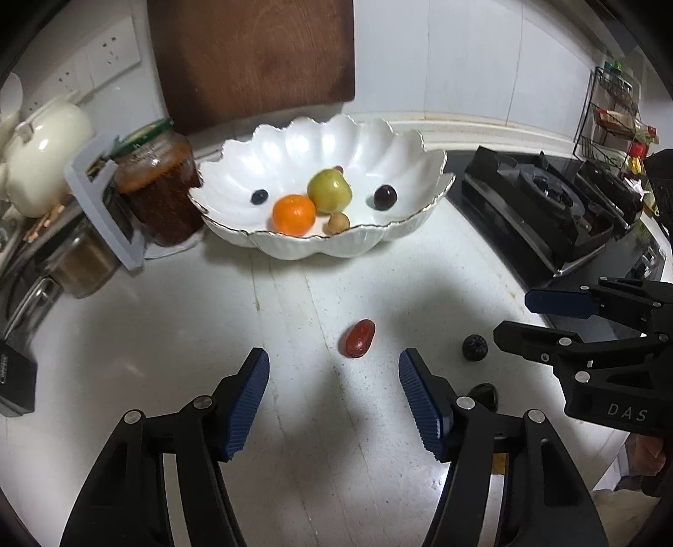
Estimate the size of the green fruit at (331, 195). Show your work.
Physical size ≈ 4.7 cm
Edge pixels: (317, 173), (342, 211)
Apparent size = √((342 - 317)² + (211 - 173)²) = 45 px
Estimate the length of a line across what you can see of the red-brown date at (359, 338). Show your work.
Physical size ≈ 3.2 cm
Edge pixels: (350, 357), (369, 319)
Apparent size = √((369 - 350)² + (357 - 319)²) = 42 px
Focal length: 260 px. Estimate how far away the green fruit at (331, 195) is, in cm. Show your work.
Distance from the camera = focal length × physical size / apparent size = 260 × 4.7 / 45 = 27.2 cm
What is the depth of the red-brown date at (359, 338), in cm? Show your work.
Distance from the camera = focal length × physical size / apparent size = 260 × 3.2 / 42 = 19.8 cm
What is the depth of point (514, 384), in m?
0.161
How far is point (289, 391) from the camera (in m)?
0.177
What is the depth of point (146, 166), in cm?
19.3
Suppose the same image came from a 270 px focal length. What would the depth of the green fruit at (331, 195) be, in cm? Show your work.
Distance from the camera = focal length × physical size / apparent size = 270 × 4.7 / 45 = 28.2 cm
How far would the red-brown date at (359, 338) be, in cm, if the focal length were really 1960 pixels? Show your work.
Distance from the camera = focal length × physical size / apparent size = 1960 × 3.2 / 42 = 149.3 cm
